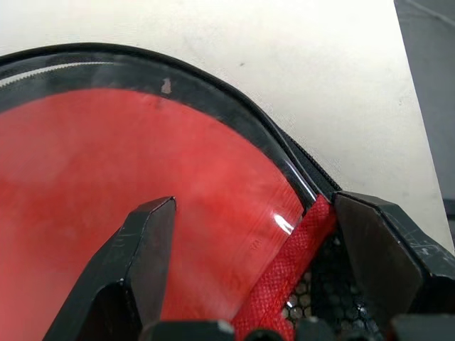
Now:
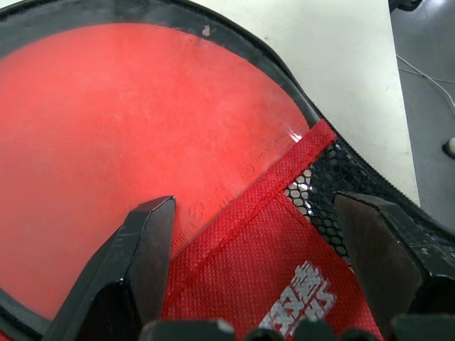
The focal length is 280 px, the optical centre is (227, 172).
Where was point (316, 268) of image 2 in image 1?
out of view
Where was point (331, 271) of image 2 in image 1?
out of view
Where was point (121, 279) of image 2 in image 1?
on the gripper
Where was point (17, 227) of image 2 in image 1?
out of view
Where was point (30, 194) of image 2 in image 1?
out of view
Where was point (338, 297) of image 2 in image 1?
out of view
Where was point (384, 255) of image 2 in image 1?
on the gripper
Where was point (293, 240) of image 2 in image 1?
out of view
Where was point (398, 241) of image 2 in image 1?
on the gripper
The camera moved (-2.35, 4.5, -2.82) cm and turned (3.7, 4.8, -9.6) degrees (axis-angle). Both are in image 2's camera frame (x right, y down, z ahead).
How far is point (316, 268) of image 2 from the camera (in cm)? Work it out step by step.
In image 1: out of view, so can't triangulate
Depth by eye ~ 10.3 cm
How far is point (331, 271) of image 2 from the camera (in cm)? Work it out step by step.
In image 1: out of view, so can't triangulate
Depth by eye ~ 10.2 cm
